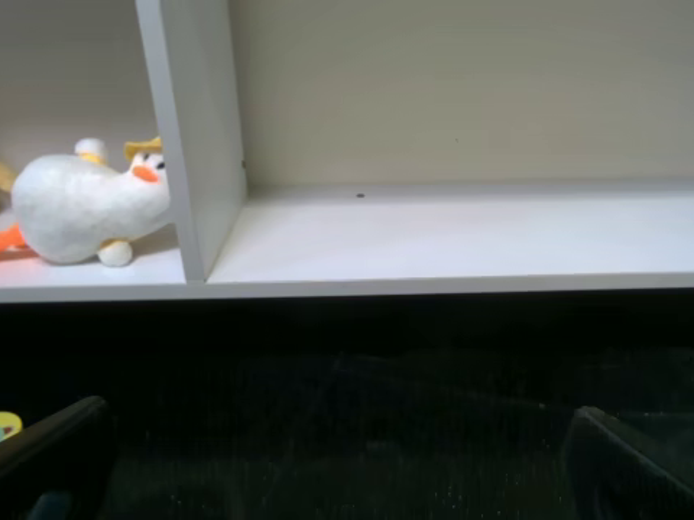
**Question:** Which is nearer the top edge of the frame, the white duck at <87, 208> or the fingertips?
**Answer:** The white duck at <87, 208> is closer to the top edge than the fingertips.

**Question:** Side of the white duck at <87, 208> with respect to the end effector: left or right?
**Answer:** Left, no doubt.

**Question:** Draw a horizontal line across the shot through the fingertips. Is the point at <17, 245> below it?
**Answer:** No.

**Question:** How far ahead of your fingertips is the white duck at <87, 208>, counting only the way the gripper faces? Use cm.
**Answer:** The white duck at <87, 208> is 22.2 centimeters ahead.

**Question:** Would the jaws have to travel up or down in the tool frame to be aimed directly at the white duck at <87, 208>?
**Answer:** Move the gripper down.

